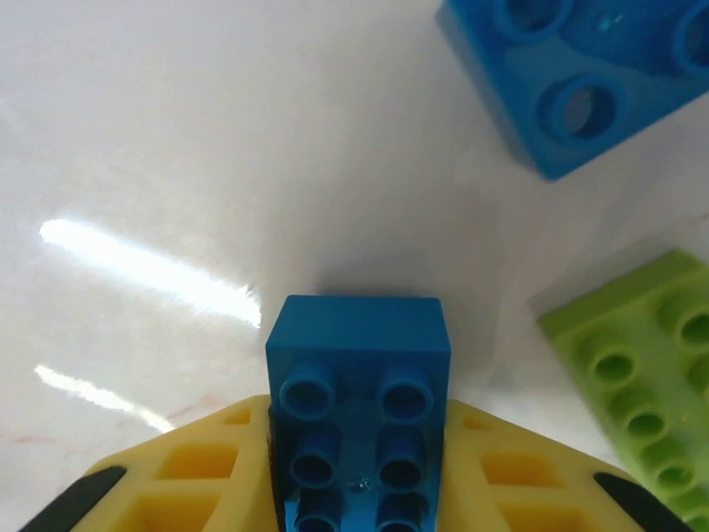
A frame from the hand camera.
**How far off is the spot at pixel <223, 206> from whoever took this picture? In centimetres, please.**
9.1 cm

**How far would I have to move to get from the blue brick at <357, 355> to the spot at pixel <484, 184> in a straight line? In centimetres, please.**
4.1 cm

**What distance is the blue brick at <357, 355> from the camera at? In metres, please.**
0.072 m

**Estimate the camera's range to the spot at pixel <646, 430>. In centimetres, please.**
8.8 cm

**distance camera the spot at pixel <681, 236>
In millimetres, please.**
85 mm

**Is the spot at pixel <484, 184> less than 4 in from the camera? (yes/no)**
yes

